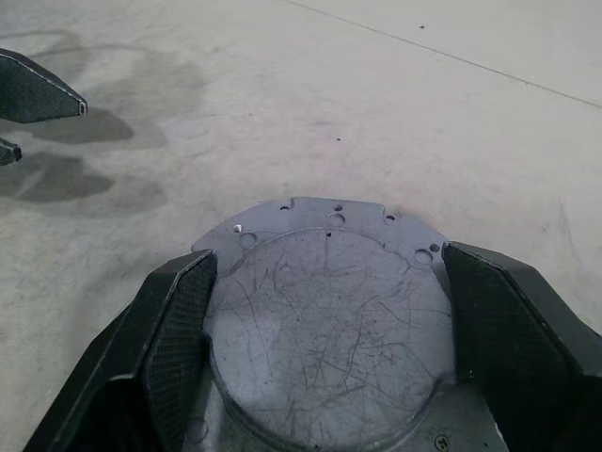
What's the range from the camera to the lid at (x=324, y=321)? In cm, please. 9.1 centimetres
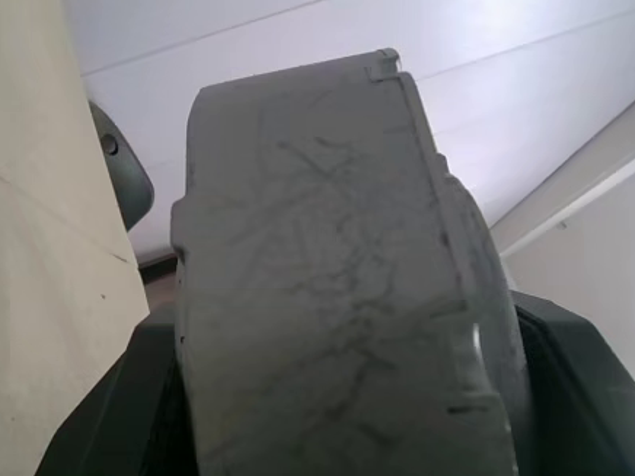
What's the range from the camera to the housing at (x=334, y=342)? In cm, please. 6.4 centimetres
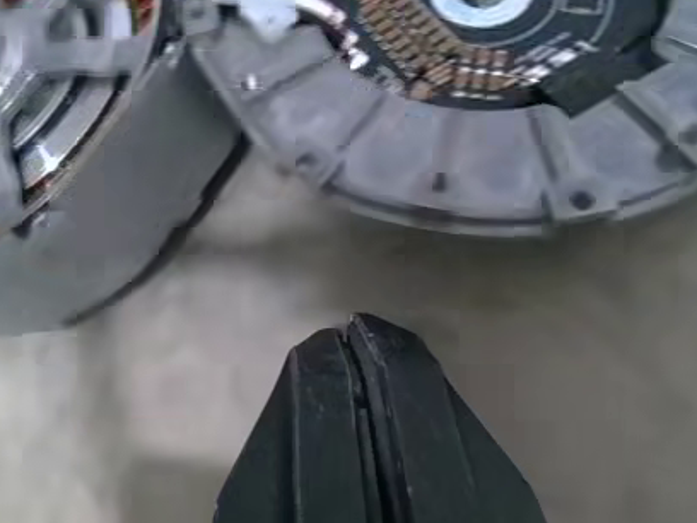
What's the range from the camera to pixel (x=308, y=164)? In cm, please. 9.9 centimetres
